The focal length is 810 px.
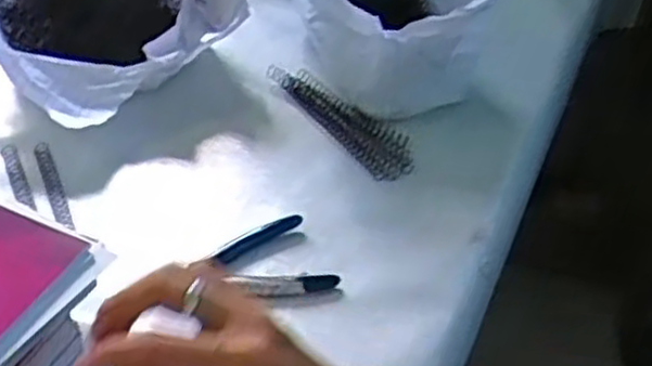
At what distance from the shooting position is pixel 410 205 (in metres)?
0.658

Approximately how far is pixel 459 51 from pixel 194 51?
0.249 m

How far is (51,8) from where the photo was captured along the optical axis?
0.727m

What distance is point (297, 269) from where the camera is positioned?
58.9 centimetres

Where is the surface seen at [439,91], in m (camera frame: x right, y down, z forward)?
(0.100, -0.081, 0.728)

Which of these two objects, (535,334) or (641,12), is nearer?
(641,12)

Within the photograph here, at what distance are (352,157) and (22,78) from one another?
28.3cm

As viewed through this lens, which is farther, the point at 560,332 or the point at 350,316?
the point at 560,332

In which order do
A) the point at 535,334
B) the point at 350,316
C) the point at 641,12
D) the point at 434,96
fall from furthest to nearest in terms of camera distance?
the point at 535,334 > the point at 641,12 > the point at 434,96 > the point at 350,316

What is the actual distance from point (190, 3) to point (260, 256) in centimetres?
26.5

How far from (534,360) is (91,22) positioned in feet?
4.423

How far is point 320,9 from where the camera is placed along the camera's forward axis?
27.86 inches

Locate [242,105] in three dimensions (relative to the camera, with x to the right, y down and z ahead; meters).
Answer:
(-0.077, -0.071, 0.748)

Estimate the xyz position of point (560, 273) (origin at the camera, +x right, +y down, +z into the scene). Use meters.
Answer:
(0.493, 0.192, 1.743)

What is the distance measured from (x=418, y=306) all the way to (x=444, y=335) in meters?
0.029

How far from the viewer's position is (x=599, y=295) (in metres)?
1.788

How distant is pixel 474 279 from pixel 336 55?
234mm

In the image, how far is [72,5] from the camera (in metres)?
0.725

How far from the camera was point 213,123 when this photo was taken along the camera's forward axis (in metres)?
0.726

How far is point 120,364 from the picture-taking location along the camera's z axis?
0.364 metres

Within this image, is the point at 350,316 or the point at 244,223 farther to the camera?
the point at 244,223

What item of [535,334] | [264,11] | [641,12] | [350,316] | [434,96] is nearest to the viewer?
[350,316]

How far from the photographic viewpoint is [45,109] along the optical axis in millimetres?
663
